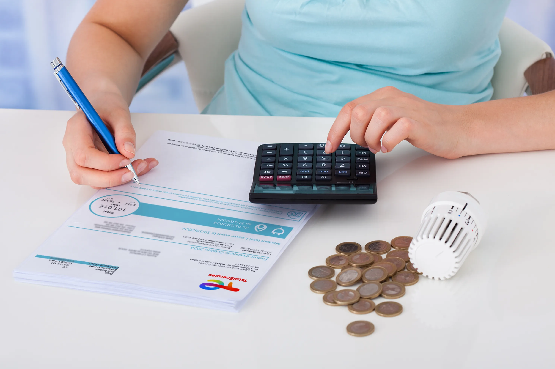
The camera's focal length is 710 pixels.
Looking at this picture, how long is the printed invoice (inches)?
about 10.6 inches
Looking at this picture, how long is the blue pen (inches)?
about 5.8 inches
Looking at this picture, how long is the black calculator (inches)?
about 4.5 inches
